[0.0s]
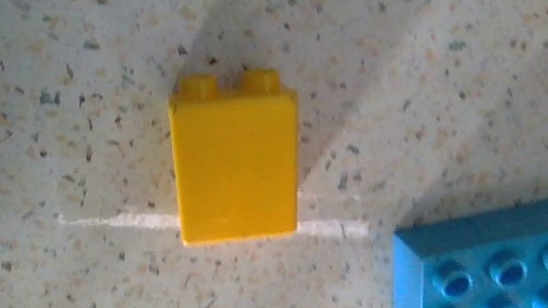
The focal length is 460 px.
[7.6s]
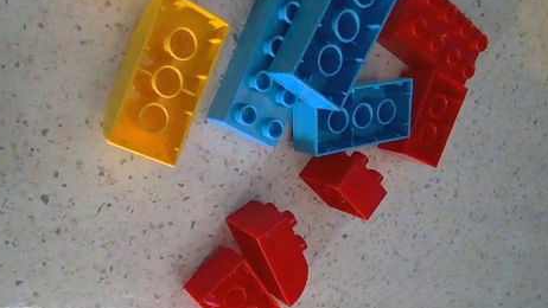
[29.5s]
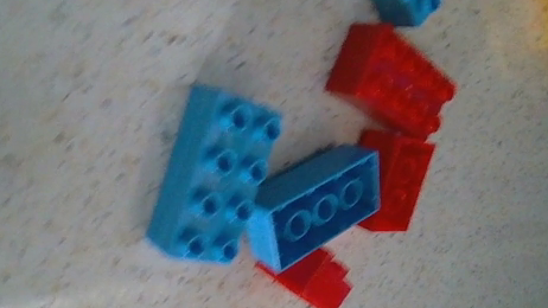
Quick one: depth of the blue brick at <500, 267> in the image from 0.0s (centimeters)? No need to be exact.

13 cm

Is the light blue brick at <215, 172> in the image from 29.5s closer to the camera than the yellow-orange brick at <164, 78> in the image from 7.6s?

Yes

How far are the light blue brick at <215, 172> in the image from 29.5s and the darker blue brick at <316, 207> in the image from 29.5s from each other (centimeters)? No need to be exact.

6 cm

